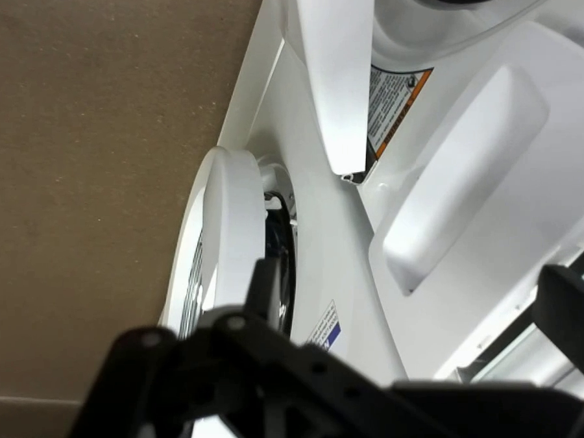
Say the depth of the spot at (x=84, y=251). Measure in centimetres. Use a full sentence.
In this image, the depth of the spot at (x=84, y=251) is roughly 121.7 cm.
Compute the depth of the spot at (x=404, y=432) in camera coordinates. Measure in centimetres. Answer in a sentence.
The distance from the camera to the spot at (x=404, y=432) comes out to 7.2 cm.
Give me the range from the camera to the spot at (x=130, y=357). Measure in centimetres. Tell me briefly.
The depth of the spot at (x=130, y=357) is 10.2 cm.
What distance is the spot at (x=327, y=211) from the camera at (centimetres)? Tell me briefly.
The depth at the spot at (x=327, y=211) is 38.8 cm.
How do the spot at (x=316, y=361) and the spot at (x=228, y=9) compare, which is closer to the camera? Use a full sentence.
Comparing the spot at (x=316, y=361) and the spot at (x=228, y=9), the smaller distance from the camera belongs to the spot at (x=316, y=361).
200 cm — is the spot at (x=72, y=363) closer than that to the camera? (yes/no)
Yes
Please estimate how far the spot at (x=327, y=211) lies from the spot at (x=84, y=251). Measure in centimetres. Use a full sentence.
As the crow flies, the spot at (x=327, y=211) to the spot at (x=84, y=251) is 99.6 cm.
